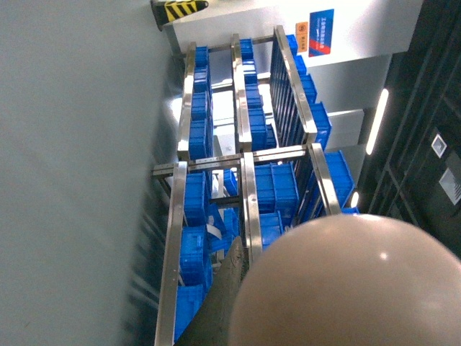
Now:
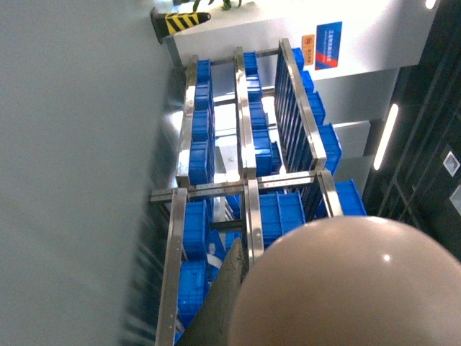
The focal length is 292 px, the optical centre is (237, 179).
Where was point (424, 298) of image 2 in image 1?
on the gripper
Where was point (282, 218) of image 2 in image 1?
[276, 186]
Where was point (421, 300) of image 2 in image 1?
on the gripper
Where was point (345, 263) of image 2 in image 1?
on the gripper
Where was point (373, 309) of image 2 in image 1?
on the gripper
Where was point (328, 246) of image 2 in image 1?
on the gripper
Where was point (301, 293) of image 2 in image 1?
on the gripper
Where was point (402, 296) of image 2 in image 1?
on the gripper
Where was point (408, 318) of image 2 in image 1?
on the gripper
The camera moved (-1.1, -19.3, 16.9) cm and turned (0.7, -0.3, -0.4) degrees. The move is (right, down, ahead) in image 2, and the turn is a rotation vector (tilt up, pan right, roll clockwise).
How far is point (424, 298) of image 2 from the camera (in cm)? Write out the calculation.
Same point in image 1: it moves with the camera, so can't triangulate
Depth by eye ≈ 6.5 cm
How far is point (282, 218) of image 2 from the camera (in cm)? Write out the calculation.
Same point in image 1: (276, 186)
Lens distortion: small
Corrected for the turn = (276, 186) rotated by (-0.7, 0.3, 0.4) degrees = (278, 190)
Parallax in y = 190 - 218 = -28 px
Pixels from centre = 190 - 179 = 11 px
Depth = (focal length * move down - pixels from centre * move ahead) / parallax = (292 * (-19.3) - 11 * 16.9) / (-28) = (-5635.6 - 185.9) / (-28) = -5821.5 / (-28) = 207.9 cm
